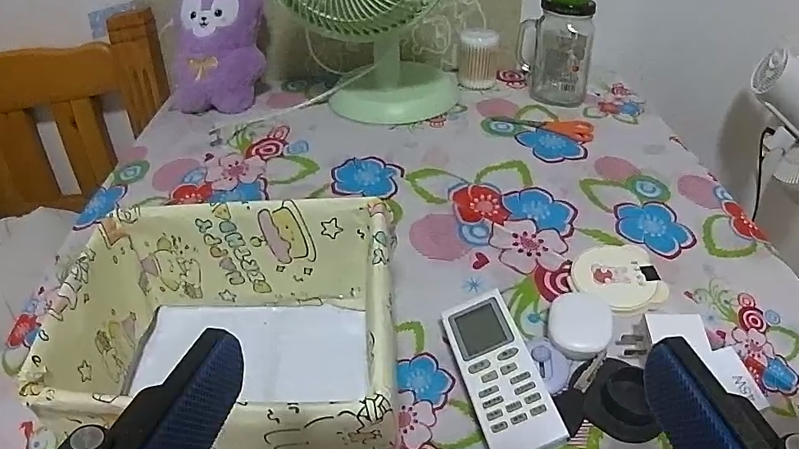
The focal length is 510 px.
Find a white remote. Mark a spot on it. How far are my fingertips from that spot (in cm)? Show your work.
Where the fingertips would meet: at (439, 323), depth ≈ 13.1 cm
White remote: at (501, 376), depth ≈ 28.5 cm
Forward = object depth - fingertip depth = 28.5 - 13.1 = 15.4 cm
Right of the fingertips ≈ 3.7 cm
Down from the fingertips ≈ 7.5 cm
Straight-line distance = √(forward² + right² + down²) = √(15.4² + 3.7² + 7.5²) = 17.5 cm
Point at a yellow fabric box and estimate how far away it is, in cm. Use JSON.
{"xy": [239, 274], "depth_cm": 32.8}
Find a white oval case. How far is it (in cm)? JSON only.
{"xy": [583, 328], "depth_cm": 32.6}
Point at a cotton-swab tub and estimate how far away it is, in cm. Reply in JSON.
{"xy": [479, 56], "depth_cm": 67.5}
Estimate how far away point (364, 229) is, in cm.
31.5
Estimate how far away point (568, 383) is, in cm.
30.6
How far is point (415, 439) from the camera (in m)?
0.275
